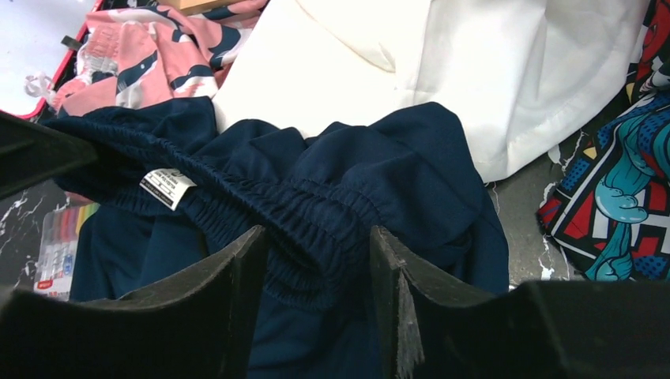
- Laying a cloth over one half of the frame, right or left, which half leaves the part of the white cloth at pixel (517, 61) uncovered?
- Left
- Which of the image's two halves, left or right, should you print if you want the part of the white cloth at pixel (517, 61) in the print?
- Right
